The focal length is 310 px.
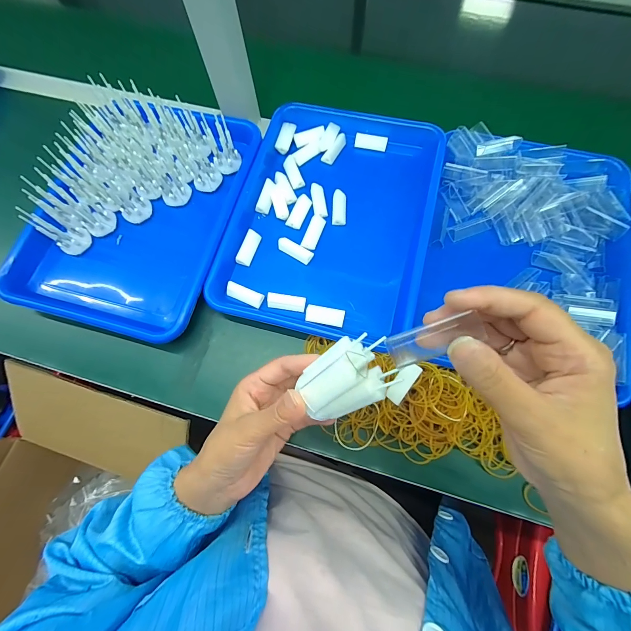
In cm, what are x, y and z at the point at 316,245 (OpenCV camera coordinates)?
(0.2, -9.2, 40.9)

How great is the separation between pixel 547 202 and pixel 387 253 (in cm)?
20.8

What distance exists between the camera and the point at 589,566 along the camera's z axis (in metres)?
0.20

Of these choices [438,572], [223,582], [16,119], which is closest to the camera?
[223,582]

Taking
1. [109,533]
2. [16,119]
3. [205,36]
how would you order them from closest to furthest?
1. [109,533]
2. [205,36]
3. [16,119]

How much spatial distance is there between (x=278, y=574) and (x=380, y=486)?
306 mm

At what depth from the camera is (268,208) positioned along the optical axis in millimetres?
428

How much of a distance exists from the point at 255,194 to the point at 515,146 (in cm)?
35.8

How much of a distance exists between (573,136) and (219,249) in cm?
245.6

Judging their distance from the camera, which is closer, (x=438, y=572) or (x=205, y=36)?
(x=438, y=572)

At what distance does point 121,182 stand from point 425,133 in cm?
42.6

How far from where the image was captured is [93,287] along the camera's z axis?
39.7 cm

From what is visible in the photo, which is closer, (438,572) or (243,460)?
(243,460)

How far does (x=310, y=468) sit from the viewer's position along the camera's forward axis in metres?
0.45

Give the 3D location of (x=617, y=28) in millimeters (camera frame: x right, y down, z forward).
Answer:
(1450, -1379, 1504)

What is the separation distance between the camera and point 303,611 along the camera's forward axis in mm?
214

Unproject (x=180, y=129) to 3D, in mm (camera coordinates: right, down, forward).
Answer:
(-184, -253, 426)

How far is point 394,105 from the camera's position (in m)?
1.27

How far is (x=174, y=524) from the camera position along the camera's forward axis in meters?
0.26

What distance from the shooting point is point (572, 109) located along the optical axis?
1810 mm

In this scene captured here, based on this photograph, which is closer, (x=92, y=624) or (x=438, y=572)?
(x=92, y=624)

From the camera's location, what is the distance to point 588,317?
1.173ft

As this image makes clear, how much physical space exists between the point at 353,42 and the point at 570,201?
1054mm
